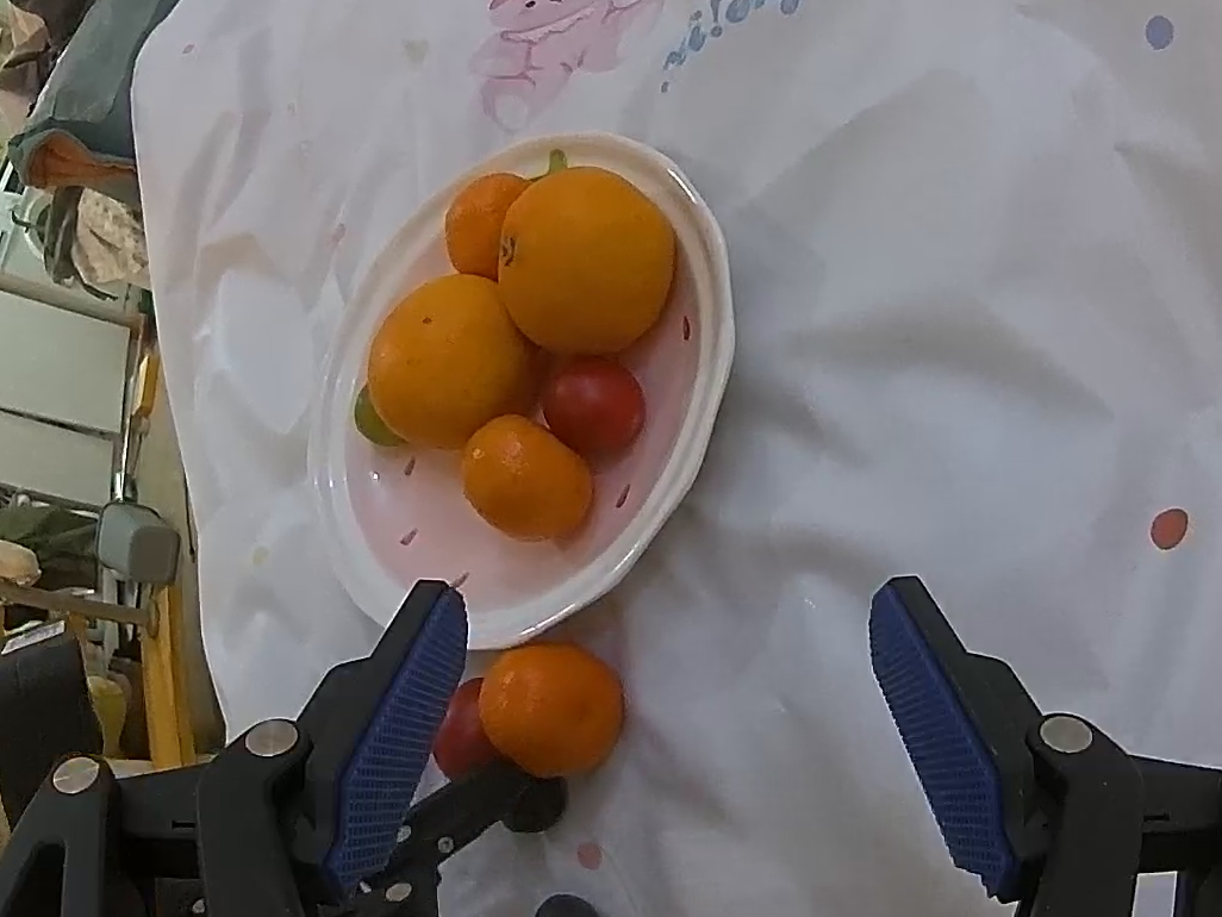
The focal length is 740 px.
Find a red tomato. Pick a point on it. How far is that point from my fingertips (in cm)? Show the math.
Where the fingertips would meet: at (674, 605), depth ≈ 12.9 cm
Red tomato: at (593, 401), depth ≈ 23.0 cm
Forward = object depth - fingertip depth = 23.0 - 12.9 = 10.1 cm
Right of the fingertips ≈ -2.4 cm
Down from the fingertips ≈ -3.7 cm
Distance = sqrt(forward^2 + right^2 + down^2) = sqrt(10.1^2 + (-2.4)^2 + (-3.7)^2) = 11.0 cm
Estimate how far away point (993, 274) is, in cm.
17.5
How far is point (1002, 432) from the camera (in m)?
0.166
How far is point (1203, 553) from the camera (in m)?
0.130
